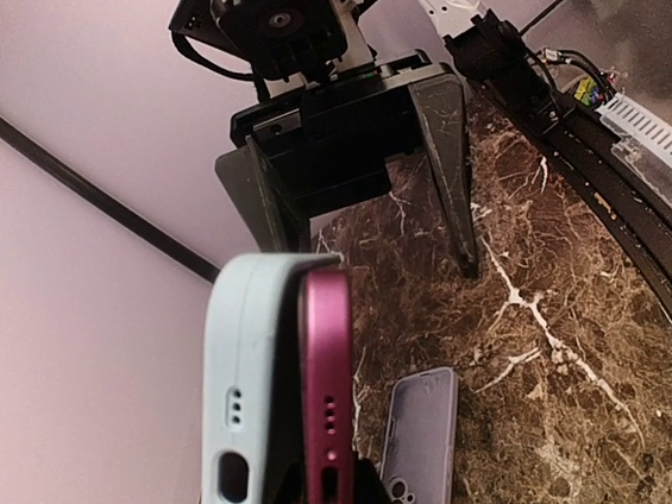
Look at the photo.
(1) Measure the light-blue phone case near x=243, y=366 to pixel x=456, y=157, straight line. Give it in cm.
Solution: They're about 12.1 centimetres apart.
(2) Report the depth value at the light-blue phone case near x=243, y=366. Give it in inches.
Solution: The depth is 2.4 inches.
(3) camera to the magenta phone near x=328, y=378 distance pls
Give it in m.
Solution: 0.061 metres.
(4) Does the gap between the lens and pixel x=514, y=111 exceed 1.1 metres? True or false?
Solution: False
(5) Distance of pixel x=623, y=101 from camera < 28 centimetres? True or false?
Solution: False
